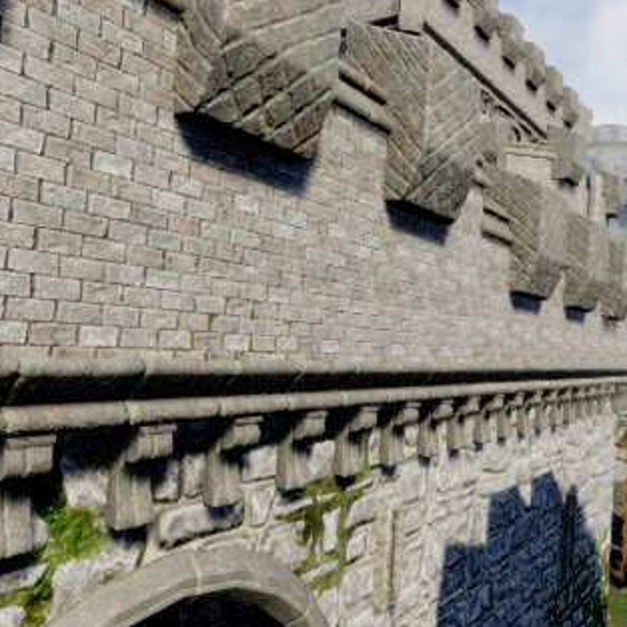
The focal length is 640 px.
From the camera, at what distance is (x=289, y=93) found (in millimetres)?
5390

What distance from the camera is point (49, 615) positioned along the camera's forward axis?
4936 millimetres

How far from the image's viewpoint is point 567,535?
583 inches

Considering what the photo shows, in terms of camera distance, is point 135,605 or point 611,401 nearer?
point 135,605

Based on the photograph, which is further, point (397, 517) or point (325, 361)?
point (397, 517)

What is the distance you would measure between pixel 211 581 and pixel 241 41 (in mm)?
4556

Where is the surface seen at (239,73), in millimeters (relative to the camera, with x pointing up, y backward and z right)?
(1836, -4969, -542)

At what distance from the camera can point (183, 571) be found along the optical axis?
5.64 meters

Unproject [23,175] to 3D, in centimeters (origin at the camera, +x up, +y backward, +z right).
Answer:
(86, -416, -178)

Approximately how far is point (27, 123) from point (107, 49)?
2.75ft

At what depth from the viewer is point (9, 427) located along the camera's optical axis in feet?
13.8

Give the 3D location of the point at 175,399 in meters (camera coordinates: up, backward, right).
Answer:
(-0.70, -5.31, -1.09)

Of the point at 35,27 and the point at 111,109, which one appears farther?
the point at 111,109

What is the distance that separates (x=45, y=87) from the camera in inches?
167

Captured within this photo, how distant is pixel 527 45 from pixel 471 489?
26.8 metres

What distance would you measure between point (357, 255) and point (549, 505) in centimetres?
988

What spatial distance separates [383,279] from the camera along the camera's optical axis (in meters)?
7.39

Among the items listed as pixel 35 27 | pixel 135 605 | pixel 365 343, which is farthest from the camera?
pixel 365 343

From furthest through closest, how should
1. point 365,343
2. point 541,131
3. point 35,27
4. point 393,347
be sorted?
1. point 541,131
2. point 393,347
3. point 365,343
4. point 35,27

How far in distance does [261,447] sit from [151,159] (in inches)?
123

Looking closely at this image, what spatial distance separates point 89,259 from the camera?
4523 millimetres

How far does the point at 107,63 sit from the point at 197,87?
0.62 metres

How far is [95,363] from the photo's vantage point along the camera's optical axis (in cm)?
452
